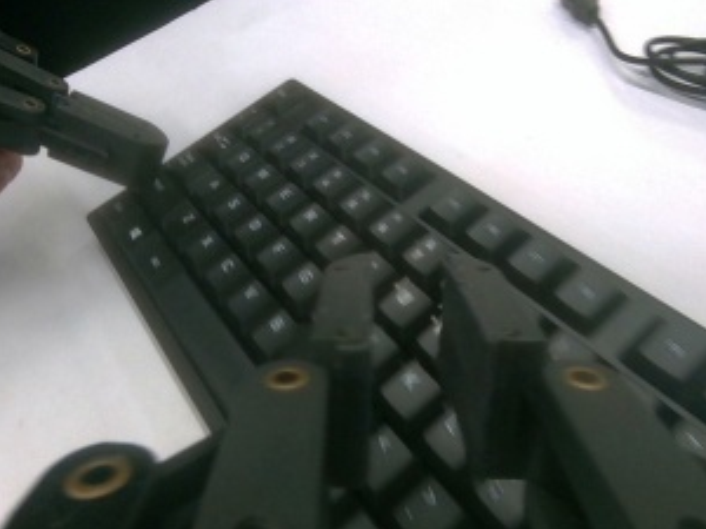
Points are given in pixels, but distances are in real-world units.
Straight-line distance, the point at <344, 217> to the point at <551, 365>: 13.8 cm.
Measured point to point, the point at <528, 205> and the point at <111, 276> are 19.0 cm apart.
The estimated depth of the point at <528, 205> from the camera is 21.1 cm.
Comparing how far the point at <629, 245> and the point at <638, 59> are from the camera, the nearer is the point at <629, 245>.
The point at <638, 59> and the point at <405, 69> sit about 12.0 cm from each other.
